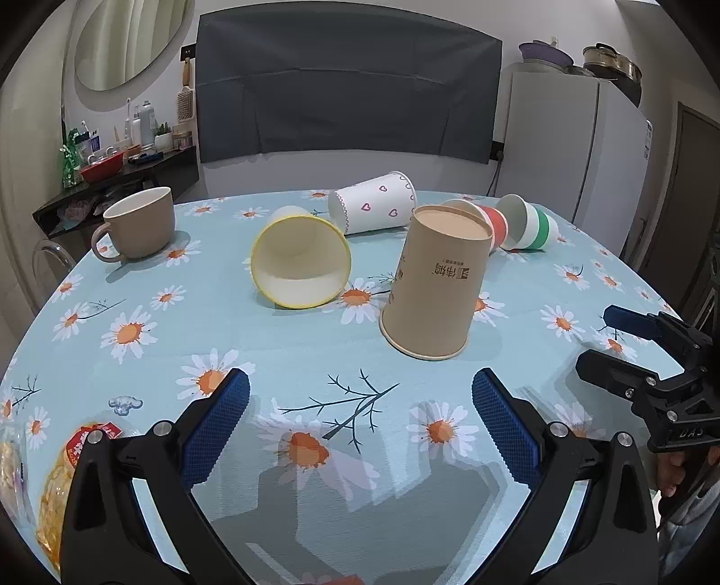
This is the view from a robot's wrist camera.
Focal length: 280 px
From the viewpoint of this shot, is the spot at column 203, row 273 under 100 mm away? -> no
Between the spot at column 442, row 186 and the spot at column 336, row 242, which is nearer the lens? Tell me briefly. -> The spot at column 336, row 242 is in front.
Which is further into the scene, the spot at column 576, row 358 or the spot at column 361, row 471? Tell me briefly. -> Probably the spot at column 576, row 358.
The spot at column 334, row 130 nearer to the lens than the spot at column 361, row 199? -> no
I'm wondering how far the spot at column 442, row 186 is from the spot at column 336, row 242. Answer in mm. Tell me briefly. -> Just about 1015 mm.
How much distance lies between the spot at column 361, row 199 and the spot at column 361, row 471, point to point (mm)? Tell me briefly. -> roughly 262 mm
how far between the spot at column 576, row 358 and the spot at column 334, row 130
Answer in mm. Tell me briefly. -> 953 mm
